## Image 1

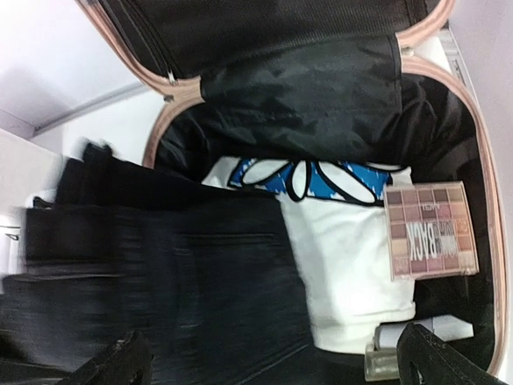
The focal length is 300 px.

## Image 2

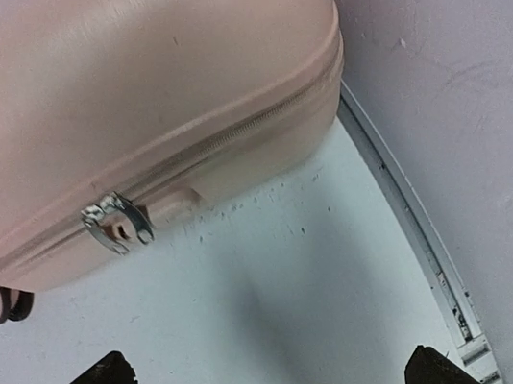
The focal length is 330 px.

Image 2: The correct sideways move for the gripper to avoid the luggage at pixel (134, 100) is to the right.
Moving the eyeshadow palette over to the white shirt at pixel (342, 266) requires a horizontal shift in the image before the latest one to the left.
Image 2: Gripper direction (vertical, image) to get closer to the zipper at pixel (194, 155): up.
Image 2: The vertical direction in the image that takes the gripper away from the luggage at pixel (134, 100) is down.
